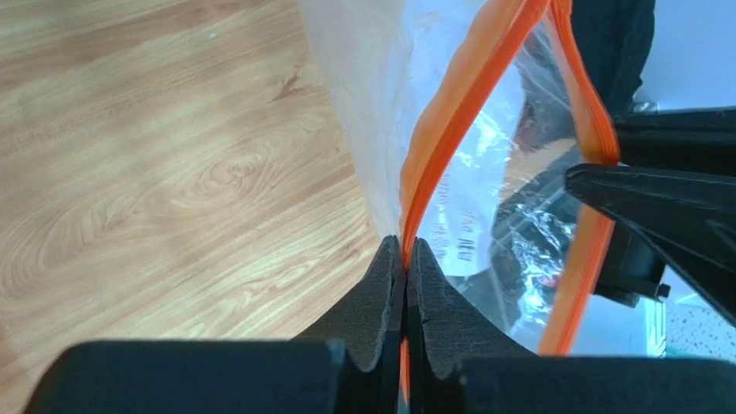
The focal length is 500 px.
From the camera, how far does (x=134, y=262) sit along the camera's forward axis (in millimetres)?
309

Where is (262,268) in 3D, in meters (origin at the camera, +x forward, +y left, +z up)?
(0.364, 0.074, -0.043)

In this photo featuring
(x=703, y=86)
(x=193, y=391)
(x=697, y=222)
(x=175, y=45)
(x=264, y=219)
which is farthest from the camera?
(x=703, y=86)

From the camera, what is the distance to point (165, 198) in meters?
0.311

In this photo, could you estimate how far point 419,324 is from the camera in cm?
8.4

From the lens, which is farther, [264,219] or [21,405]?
[264,219]

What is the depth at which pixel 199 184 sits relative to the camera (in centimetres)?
32.2

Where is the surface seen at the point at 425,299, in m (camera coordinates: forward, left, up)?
(0.094, -0.011, -0.017)

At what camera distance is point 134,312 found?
317 mm

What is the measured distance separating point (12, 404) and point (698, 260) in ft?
1.110

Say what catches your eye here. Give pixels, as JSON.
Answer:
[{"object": "zipper", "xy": [478, 76]}]

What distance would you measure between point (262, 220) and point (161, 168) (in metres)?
0.077

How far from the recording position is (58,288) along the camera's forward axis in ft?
0.945

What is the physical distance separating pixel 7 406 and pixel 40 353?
0.031 metres

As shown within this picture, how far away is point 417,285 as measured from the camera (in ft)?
0.333

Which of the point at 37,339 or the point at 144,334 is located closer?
the point at 37,339

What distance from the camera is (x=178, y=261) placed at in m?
0.326

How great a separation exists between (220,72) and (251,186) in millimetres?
77
